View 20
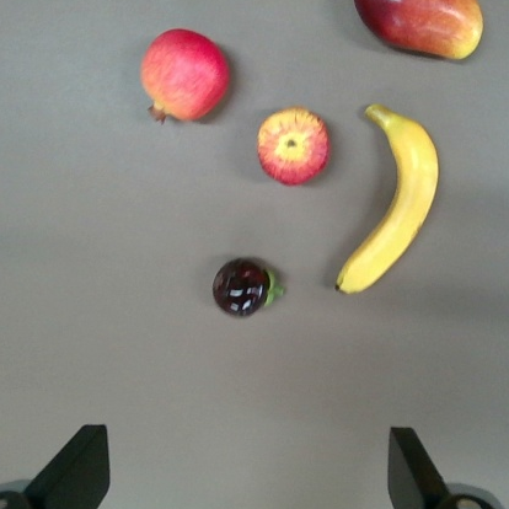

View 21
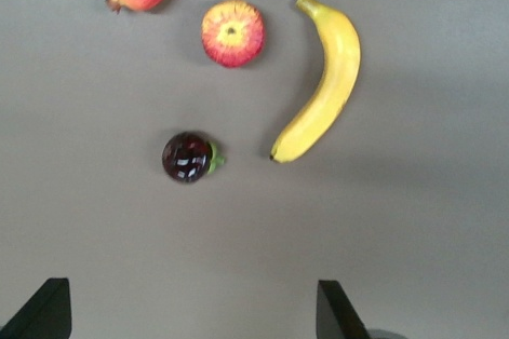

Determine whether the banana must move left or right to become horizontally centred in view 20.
Left
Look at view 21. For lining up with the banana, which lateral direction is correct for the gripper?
Right
